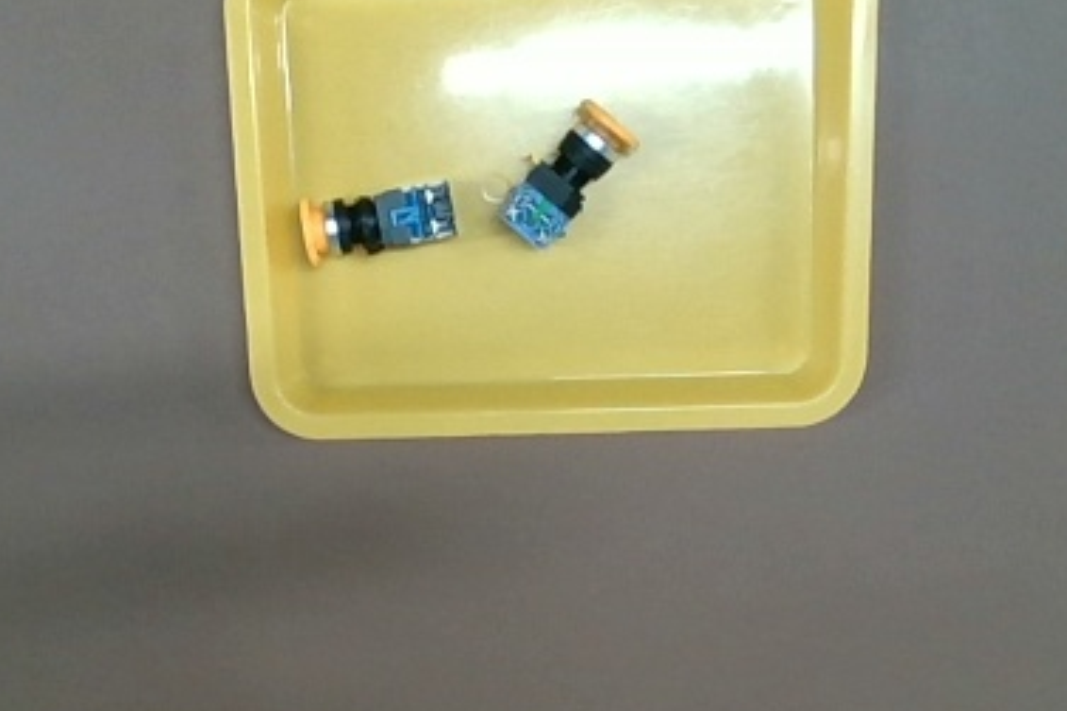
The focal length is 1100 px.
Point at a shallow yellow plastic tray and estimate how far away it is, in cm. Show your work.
Location: (547, 395)
Edge pixels: (234, 186), (874, 168)
Size in the image = sqrt((874 - 234)**2 + (186 - 168)**2) = 640 px
Actual size ~ 33.5 cm
Distance from the camera = focal length * actual size / size in the image = 1100 * 33.5 / 640 = 57.6 cm
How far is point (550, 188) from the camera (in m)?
0.571
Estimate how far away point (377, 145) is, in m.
0.600
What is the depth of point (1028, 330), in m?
0.602
